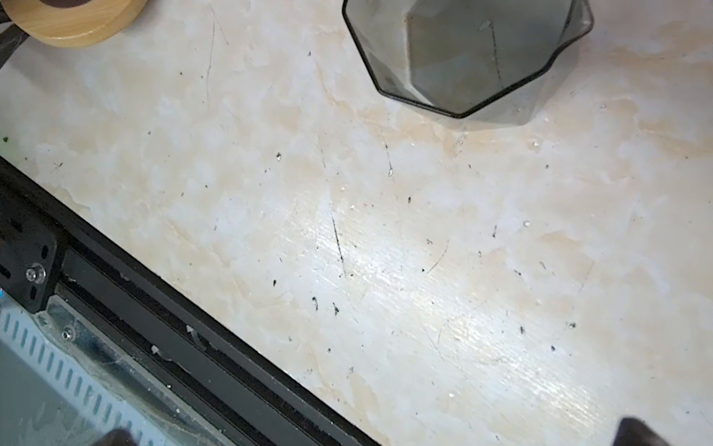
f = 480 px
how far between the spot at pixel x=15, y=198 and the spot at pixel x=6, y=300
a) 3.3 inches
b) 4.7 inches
a) 3.3 inches
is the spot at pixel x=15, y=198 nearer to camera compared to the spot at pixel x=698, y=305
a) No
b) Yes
a) No
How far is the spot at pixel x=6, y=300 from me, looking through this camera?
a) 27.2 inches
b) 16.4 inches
b) 16.4 inches
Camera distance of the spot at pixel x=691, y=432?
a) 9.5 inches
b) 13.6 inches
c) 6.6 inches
a) 9.5 inches
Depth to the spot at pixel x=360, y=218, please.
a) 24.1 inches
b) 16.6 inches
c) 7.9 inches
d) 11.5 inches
d) 11.5 inches
